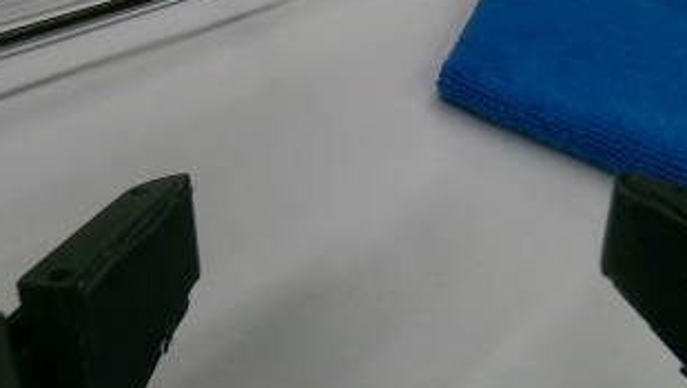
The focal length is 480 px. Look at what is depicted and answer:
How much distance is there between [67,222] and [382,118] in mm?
104

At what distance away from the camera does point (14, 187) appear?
14.2 centimetres

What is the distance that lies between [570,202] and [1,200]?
17.6 centimetres

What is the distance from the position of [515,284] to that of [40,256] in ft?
0.44

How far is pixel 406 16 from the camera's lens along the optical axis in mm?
204

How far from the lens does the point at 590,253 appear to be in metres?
0.15

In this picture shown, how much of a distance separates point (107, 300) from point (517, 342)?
0.11m

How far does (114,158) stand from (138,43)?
0.06 meters

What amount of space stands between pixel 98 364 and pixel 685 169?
0.563 feet

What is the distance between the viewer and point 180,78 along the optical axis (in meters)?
0.17

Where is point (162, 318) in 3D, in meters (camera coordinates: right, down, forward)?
(-0.029, 0.020, 0.079)

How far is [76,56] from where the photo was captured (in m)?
0.17

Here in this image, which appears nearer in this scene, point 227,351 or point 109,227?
point 109,227

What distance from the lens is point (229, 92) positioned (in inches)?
6.73

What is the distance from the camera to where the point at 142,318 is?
0.07 m

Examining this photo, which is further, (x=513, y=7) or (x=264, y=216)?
(x=513, y=7)

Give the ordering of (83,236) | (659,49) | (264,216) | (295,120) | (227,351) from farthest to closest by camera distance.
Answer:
(659,49)
(295,120)
(264,216)
(227,351)
(83,236)

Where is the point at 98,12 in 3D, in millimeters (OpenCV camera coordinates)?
(-97, -72, 187)

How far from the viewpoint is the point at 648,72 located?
18.4cm

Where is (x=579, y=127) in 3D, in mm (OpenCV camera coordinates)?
(81, -23, 162)

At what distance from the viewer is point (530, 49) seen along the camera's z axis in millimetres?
183

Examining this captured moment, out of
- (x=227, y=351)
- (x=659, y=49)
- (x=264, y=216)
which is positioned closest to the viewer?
(x=227, y=351)

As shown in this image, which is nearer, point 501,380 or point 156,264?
point 156,264
